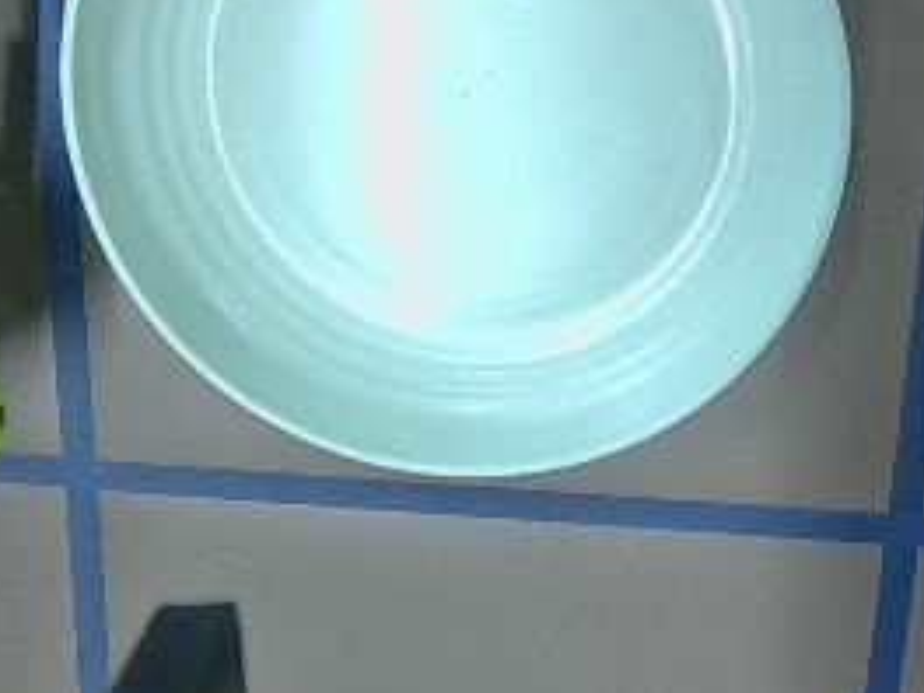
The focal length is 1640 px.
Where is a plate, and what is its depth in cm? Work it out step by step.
Position in the image: (460, 82)
Edges: (64, 87), (848, 87)
Apparent size = 848 - 64 = 784 px
Physical size ≈ 19.6 cm
Depth = focal length × physical size / apparent size = 1640 × 19.6 / 784 = 41.0 cm
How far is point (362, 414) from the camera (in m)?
0.442
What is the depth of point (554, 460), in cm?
43.6
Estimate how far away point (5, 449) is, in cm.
47.6
